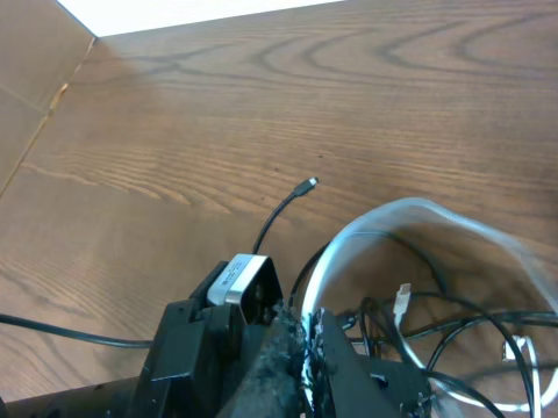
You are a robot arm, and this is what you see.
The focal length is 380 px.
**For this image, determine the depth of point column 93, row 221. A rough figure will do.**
24 in.

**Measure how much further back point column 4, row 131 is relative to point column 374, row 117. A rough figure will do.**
13 in.

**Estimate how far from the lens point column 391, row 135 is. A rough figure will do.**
16 in.

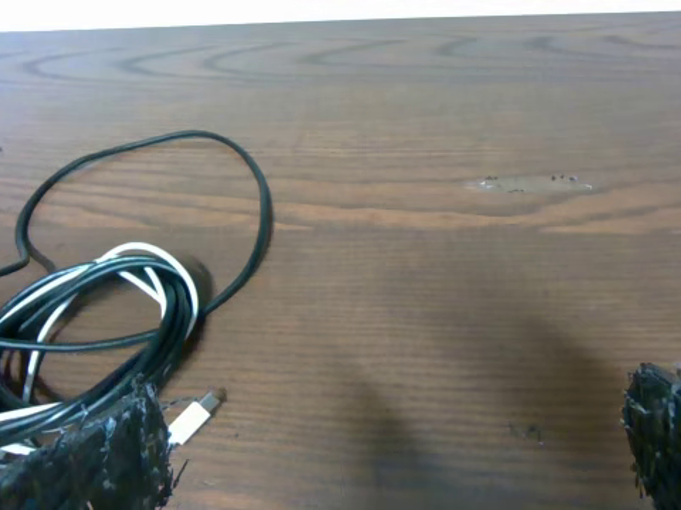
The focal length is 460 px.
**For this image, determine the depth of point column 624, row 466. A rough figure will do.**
3 in.

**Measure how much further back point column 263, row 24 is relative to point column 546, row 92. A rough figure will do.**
6 in.

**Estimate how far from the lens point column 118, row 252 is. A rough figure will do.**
12 in.

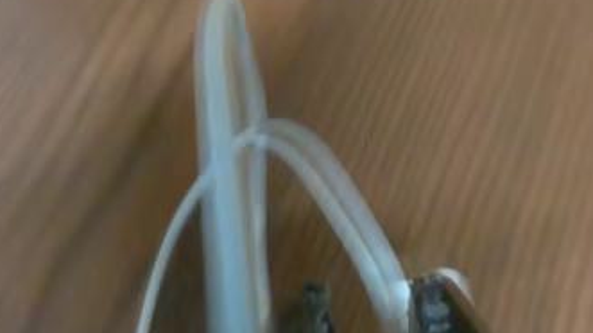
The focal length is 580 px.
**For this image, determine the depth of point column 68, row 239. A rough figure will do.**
8 in.

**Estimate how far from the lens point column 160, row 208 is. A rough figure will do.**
7 in.

